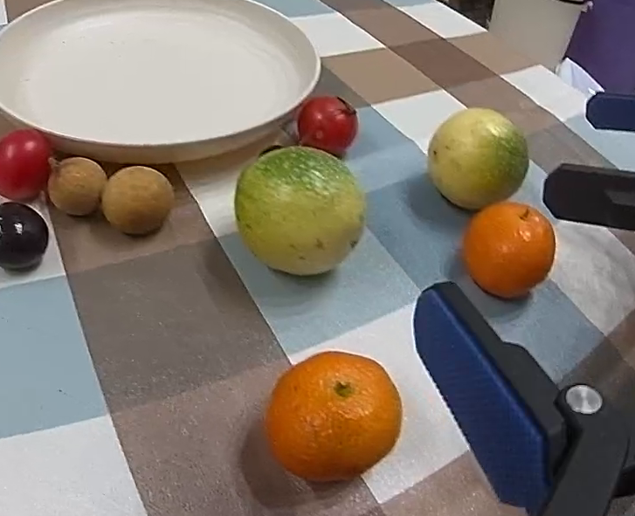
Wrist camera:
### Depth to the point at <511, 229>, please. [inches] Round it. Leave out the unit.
11

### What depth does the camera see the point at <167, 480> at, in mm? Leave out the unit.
191

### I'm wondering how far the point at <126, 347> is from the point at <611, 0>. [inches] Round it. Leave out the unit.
70

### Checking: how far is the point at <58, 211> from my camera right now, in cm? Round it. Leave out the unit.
27

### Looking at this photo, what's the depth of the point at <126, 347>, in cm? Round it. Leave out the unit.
23

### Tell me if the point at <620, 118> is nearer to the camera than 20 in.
Yes

